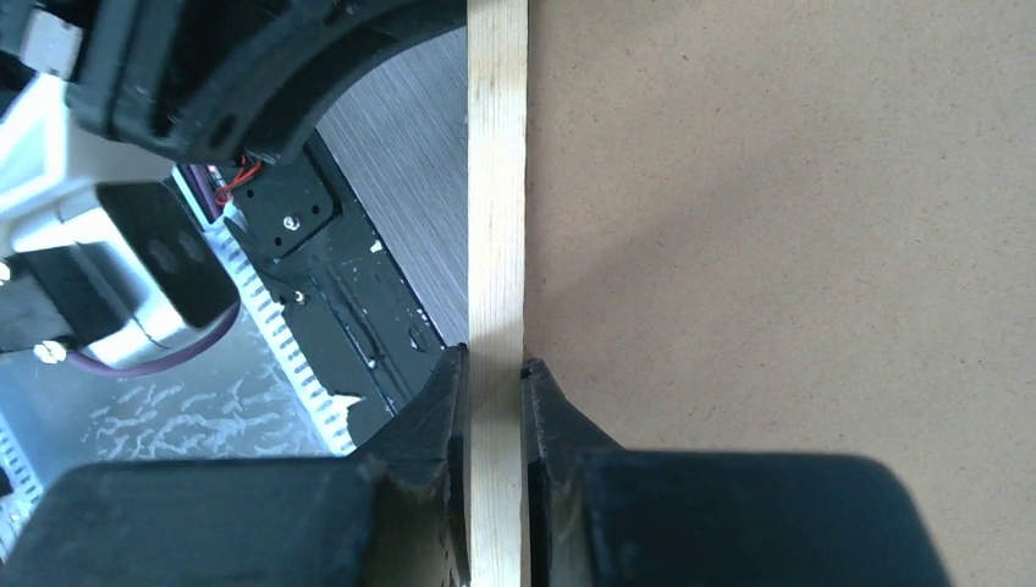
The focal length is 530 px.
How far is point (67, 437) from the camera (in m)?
0.481
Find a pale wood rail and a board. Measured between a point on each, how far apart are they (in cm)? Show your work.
Pale wood rail: at (497, 184), depth ≈ 13.1 cm
Board: at (782, 220), depth ≈ 17.2 cm
Offset in the image plane ≈ 9.2 cm
Depth offset = 17.2 - 13.1 = 4.1 cm
Straight-line distance = sqrt(offset in the image plane^2 + depth offset^2) = sqrt(9.2^2 + 4.1^2) = 10.1 cm
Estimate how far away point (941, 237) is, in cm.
17.5
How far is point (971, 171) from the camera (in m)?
0.171
